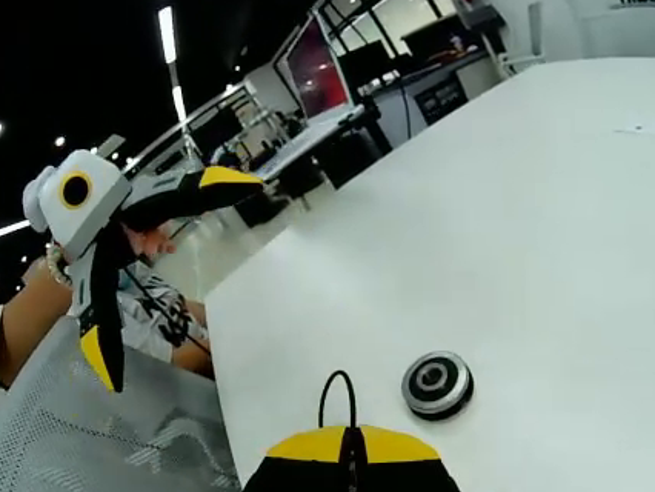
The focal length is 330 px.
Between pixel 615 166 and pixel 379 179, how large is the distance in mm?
373

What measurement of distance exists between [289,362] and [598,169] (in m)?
0.364

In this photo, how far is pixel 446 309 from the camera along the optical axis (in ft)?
0.768

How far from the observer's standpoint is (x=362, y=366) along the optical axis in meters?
0.238

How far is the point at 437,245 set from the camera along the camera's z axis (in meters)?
0.305

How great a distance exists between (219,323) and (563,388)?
1.389 feet

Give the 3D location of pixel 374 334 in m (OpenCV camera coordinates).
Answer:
(0.038, 0.072, 0.258)

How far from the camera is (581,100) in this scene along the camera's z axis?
14.33 inches

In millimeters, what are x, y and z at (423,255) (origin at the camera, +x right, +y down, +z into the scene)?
(92, 9, 305)

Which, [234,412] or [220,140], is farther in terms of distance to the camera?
[220,140]

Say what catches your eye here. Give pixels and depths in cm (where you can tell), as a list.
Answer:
- metal wheel (437, 385): 16.8 cm
- black rubber ring (335, 377)
- table (595, 255): 17.9 cm

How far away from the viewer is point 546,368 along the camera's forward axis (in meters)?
0.149

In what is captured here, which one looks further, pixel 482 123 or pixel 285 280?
pixel 482 123

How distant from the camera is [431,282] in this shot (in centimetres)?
26.8

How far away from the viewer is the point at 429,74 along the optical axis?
1604 millimetres

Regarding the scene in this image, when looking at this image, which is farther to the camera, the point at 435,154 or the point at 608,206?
the point at 435,154

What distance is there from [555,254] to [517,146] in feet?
0.741

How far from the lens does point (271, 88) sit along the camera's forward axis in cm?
395.7
